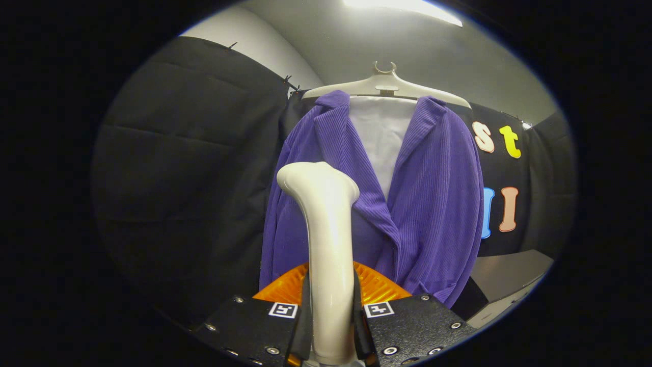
(1) Locate the purple ribbed jacket and estimate the distance from the camera (cm). If something is missing from the image, reply 'n/a'.
Solution: 433,204, 19.6 centimetres
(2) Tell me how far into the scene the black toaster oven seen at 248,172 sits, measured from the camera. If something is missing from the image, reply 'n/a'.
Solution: n/a
